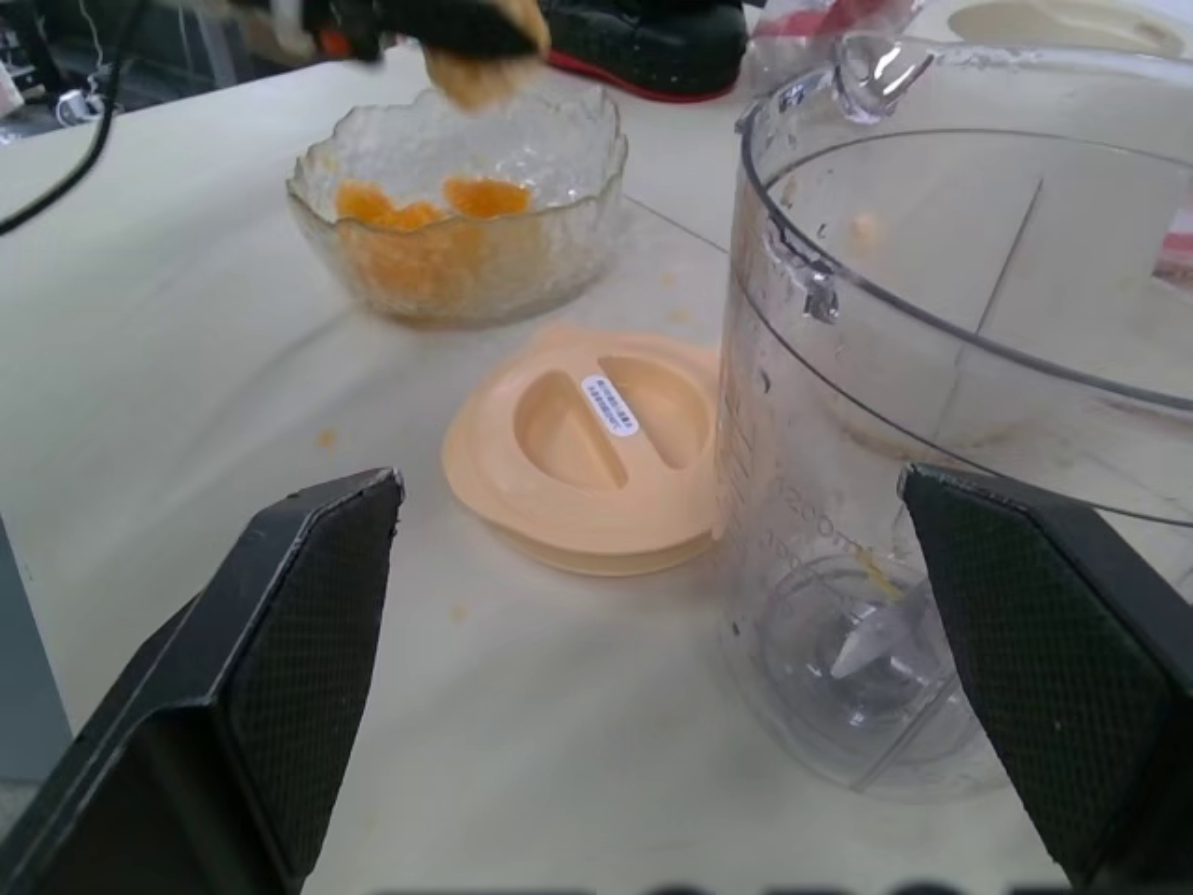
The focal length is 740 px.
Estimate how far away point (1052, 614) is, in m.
0.069
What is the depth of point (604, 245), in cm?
38.6
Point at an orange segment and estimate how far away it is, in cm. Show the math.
Position in the image: (478, 196)
Endpoints: (446, 197), (530, 197)
Size in pixels = 530 − 446 = 84 px
Real size ≈ 4.9 cm
Distance = focal length × real size / size in pixels = 740 × 4.9 / 84 = 43.2 cm
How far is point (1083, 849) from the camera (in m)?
0.066
